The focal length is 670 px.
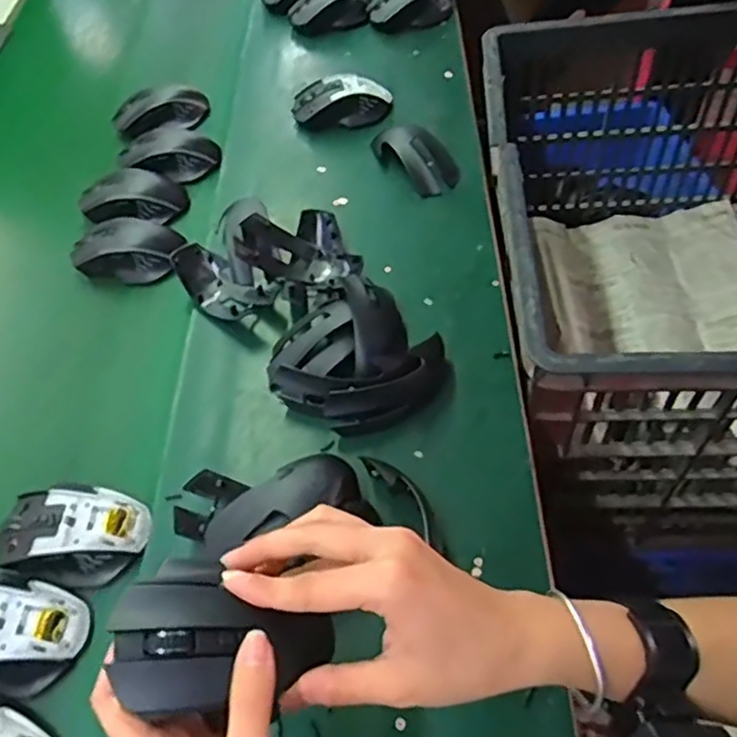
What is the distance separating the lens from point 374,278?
641 millimetres

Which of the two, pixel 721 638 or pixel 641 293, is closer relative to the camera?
pixel 721 638

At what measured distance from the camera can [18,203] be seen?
32.59 inches

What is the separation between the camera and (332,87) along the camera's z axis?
0.774 meters

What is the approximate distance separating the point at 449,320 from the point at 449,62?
0.413 metres

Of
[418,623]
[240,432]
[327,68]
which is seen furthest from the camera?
[327,68]

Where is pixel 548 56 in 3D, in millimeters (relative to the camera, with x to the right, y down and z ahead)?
(207, -359, 762)

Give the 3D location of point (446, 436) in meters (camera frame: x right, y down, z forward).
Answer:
(0.062, 0.054, 0.543)

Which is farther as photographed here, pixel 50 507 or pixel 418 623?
pixel 50 507

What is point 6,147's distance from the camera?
0.874m

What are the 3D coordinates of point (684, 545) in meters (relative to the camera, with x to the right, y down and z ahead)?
(0.369, 0.206, 0.806)

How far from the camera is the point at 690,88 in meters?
0.789

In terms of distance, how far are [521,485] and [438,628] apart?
0.225 meters

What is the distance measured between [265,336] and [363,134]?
29.3cm

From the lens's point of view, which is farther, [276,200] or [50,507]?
[276,200]

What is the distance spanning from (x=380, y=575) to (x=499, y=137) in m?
0.479

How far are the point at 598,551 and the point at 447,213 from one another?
0.407 meters

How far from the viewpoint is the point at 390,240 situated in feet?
2.184

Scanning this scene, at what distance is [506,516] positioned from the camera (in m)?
0.503

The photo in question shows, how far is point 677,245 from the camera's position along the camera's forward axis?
3.006ft

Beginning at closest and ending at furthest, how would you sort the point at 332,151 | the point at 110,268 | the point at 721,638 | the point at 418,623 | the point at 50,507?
1. the point at 418,623
2. the point at 721,638
3. the point at 50,507
4. the point at 110,268
5. the point at 332,151

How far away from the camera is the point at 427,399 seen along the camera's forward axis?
1.838 ft

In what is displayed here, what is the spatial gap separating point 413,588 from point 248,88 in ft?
2.347
